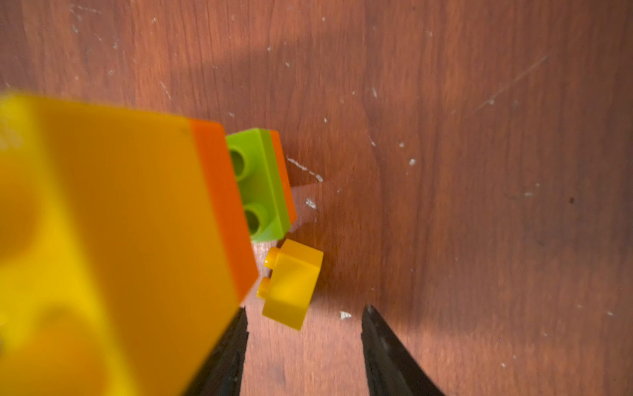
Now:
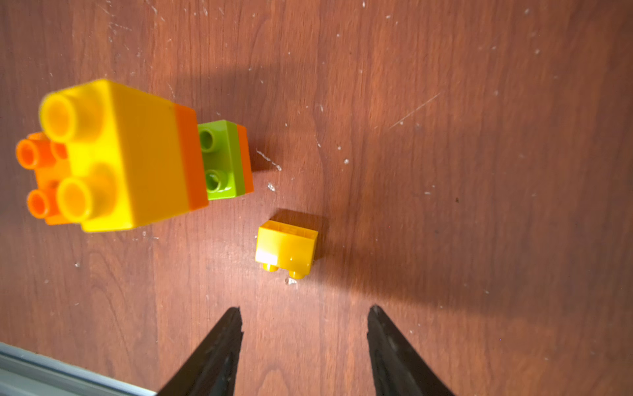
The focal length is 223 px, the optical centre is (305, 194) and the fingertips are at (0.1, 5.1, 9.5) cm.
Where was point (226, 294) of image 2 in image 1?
[262, 334]
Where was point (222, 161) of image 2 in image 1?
[258, 189]
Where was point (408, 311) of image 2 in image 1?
[500, 341]
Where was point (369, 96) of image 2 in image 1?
[443, 69]
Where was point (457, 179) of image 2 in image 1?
[573, 172]
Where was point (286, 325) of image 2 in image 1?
[341, 365]
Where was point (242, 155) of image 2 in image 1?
[281, 175]
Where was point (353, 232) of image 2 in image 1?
[425, 251]
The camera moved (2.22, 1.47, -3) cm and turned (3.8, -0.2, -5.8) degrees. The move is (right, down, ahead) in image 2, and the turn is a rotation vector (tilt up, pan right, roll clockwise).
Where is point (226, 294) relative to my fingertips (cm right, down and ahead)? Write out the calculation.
In image 1: (262, 334)
Lens distortion: small
Without the rotation = (262, 334) rotated by (-3.8, 0.2, 5.8) degrees = (246, 350)
Shift in y = 350 - 294 = 56 px
Pixels from centre = 350 - 194 = 156 px
Depth = (focal length * move down - pixels from centre * move ahead) / shift = (223 * 1.47 - 156 * (-3)) / 56 = (327.81 - (-468)) / 56 = 795.81 / 56 = 14.2 cm
Right of the camera ≈ -5.1 cm
Down from the camera ≈ 6.0 cm
Offset = (right, down, depth) - fingertips = (-5.1, 6.0, 14.2) - (0.1, 5.1, 9.5) = (-5.2, 0.9, 4.7) cm
Is that point where the fingertips would close? no
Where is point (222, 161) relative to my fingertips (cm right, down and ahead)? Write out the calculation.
In image 1: (258, 189)
Lens distortion: small
Without the rotation = (258, 189) rotated by (-3.8, 0.2, 5.8) degrees = (259, 199)
Shift in y = 199 - 161 = 38 px
Pixels from centre = 199 - 194 = 5 px
Depth = (focal length * move down - pixels from centre * move ahead) / shift = (223 * 1.47 - 5 * (-3)) / 38 = (327.81 - (-15)) / 38 = 342.81 / 38 = 9.0 cm
Right of the camera = (x - centre x) * depth / focal length = (222 - 305) * 9.0 / 223 = -3.3 cm
Down from the camera = (y - centre y) * depth / focal length = (161 - 194) * 9.0 / 223 = -1.3 cm
Offset = (right, down, depth) - fingertips = (-3.3, -1.3, 9.0) - (0.1, 5.1, 9.5) = (-3.4, -6.4, -0.5) cm
Is that point where the fingertips would close? no
